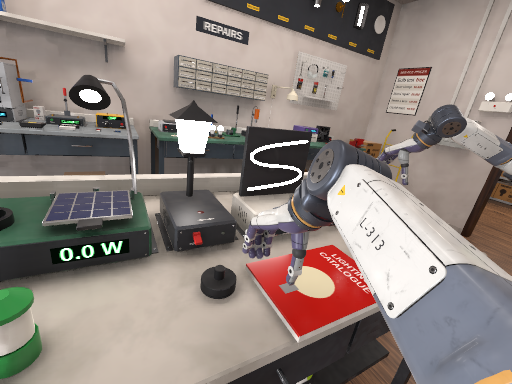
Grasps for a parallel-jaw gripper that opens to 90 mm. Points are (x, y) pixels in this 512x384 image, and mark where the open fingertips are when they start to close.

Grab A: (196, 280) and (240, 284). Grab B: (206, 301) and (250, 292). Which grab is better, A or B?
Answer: A

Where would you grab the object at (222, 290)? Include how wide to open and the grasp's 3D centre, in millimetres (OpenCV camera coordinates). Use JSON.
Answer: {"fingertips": [[196, 280], [240, 282]], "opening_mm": 90, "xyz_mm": [-76, 181, 489]}

